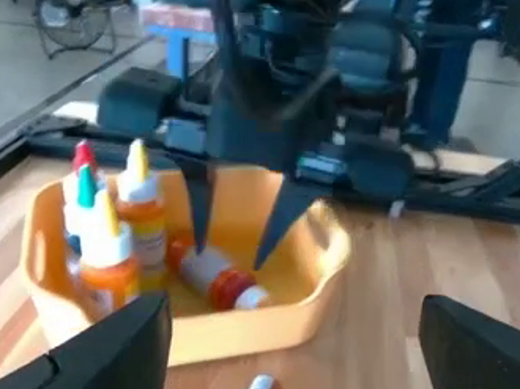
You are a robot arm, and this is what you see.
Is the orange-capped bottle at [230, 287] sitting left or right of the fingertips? left
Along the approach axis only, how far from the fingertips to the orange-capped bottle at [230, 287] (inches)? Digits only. 9.2
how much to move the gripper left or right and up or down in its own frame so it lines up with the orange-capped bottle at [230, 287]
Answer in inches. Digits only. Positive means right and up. (-1.3, -4.3)
